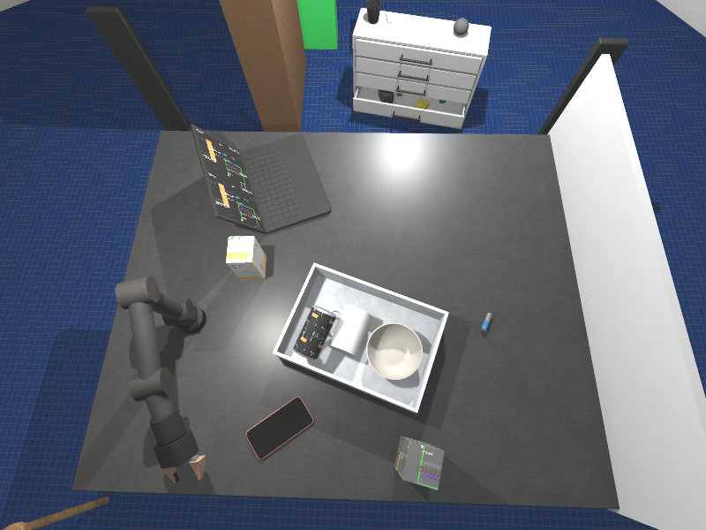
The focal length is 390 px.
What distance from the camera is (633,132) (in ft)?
7.50

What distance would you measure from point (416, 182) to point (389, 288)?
362 millimetres

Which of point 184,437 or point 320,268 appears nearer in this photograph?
point 184,437

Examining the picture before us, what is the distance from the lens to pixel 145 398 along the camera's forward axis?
0.80m

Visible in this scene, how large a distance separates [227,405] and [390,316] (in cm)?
48.5

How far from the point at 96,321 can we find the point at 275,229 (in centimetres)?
136.6

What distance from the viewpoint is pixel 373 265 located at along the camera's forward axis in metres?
1.12

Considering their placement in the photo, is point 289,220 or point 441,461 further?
point 289,220

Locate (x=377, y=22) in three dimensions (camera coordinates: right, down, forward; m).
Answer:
(0.121, -1.205, 1.924)

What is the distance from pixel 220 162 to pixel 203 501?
56.31 inches

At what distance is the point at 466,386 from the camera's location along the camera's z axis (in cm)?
100.2

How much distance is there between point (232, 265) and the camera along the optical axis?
1.00 metres

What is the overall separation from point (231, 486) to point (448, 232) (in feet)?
2.90

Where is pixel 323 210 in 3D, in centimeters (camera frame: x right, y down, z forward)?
(-9.0, -16.5, 117.8)

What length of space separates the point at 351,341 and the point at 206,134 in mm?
730

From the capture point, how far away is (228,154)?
1184mm

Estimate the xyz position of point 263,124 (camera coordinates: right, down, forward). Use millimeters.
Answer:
(-522, -820, 2254)

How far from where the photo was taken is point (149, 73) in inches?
76.42

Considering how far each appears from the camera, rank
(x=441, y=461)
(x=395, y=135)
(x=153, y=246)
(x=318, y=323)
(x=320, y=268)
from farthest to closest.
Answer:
(x=395, y=135), (x=153, y=246), (x=320, y=268), (x=318, y=323), (x=441, y=461)

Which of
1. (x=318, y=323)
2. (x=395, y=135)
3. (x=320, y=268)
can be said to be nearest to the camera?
(x=318, y=323)

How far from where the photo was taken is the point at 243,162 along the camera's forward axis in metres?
1.24

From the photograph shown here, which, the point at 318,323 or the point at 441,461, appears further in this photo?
the point at 318,323

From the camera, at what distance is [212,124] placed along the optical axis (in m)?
2.36
